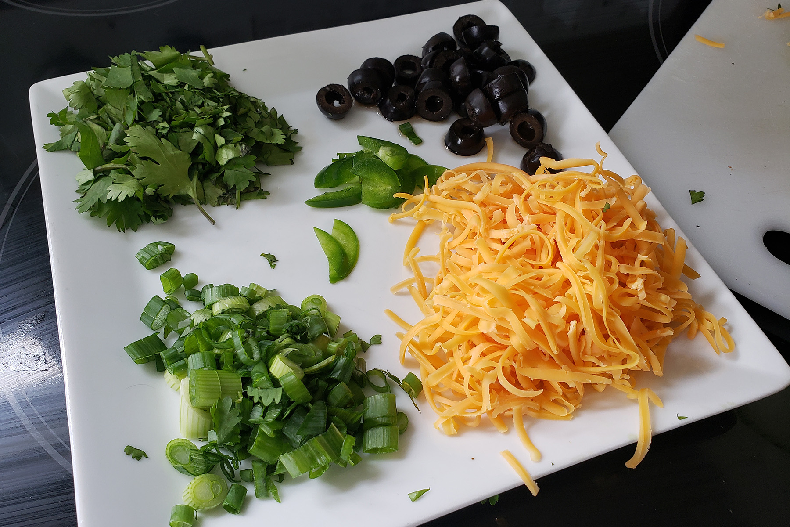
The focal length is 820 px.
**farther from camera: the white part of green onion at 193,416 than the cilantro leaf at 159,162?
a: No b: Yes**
a

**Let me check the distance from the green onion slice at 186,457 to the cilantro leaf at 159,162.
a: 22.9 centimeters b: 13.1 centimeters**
b

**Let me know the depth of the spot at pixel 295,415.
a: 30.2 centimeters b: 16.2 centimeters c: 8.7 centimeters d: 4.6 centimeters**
a

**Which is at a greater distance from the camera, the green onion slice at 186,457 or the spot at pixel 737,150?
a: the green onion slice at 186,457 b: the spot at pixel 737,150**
b

